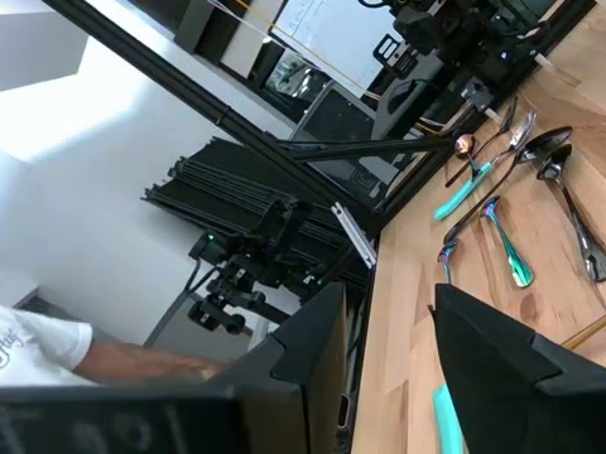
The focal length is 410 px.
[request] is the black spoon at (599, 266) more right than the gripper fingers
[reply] Yes
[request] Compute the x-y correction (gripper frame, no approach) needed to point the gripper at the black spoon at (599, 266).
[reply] Right: 16.9 centimetres, down: 7.9 centimetres
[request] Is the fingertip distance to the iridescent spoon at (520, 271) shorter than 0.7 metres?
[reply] Yes
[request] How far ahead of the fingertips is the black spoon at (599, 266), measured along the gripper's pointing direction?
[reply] 17.7 centimetres
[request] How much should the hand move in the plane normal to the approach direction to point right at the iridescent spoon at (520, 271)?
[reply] Right: 13.9 centimetres, down: 11.5 centimetres
